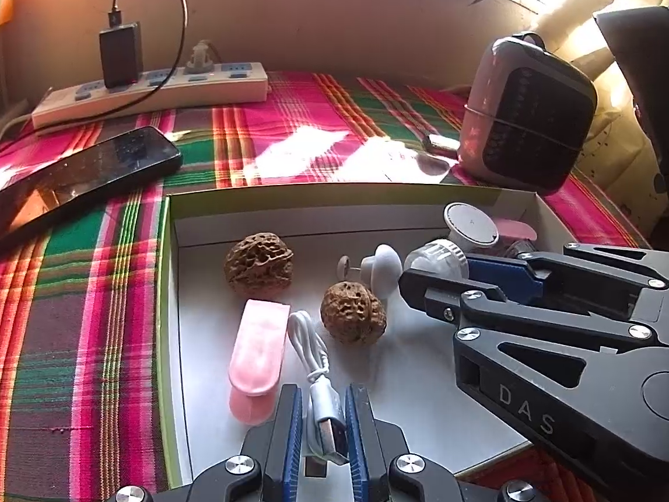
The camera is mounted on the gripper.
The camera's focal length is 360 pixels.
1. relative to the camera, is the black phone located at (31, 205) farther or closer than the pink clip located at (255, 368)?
farther
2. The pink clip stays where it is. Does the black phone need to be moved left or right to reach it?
right
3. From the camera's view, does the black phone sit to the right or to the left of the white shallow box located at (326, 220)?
left
